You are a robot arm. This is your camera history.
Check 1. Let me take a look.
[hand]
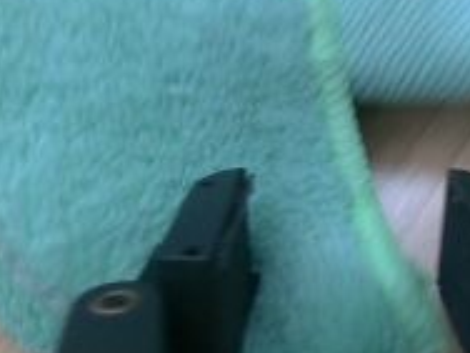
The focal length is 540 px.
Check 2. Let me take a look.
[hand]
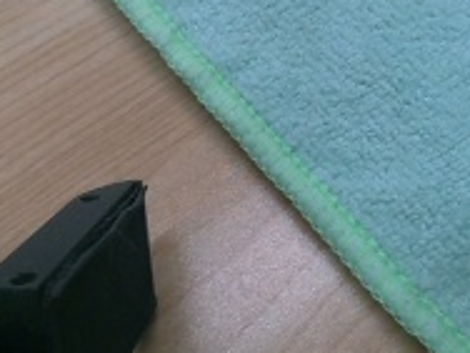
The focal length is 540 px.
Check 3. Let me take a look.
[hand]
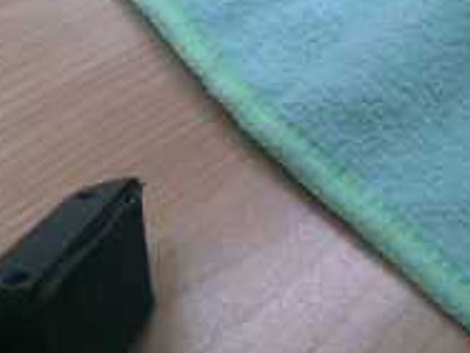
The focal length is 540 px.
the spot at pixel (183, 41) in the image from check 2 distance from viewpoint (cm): 13.1
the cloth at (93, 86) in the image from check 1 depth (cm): 12.1
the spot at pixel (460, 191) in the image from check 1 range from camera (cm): 8.6
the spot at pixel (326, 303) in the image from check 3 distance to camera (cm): 10.0
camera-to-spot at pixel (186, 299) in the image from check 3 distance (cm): 10.4
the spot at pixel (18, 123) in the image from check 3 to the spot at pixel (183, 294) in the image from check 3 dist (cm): 5.6
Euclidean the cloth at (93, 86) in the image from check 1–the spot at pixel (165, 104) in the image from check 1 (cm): 1.7
